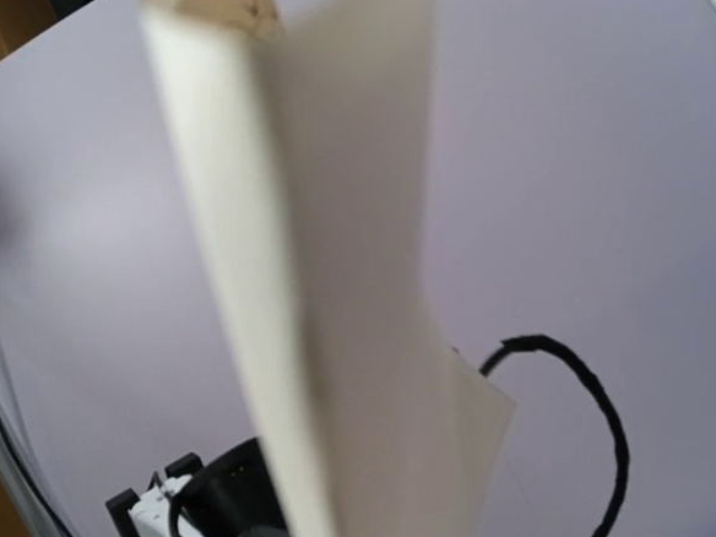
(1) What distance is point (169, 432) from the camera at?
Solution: approx. 66.7 centimetres
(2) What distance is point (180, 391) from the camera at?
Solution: approx. 66.9 centimetres
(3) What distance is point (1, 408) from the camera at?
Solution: approx. 66.5 centimetres
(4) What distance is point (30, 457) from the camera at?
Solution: approx. 66.3 centimetres
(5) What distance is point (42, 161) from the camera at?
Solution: approx. 68.3 centimetres
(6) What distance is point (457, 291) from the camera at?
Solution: approx. 68.0 centimetres
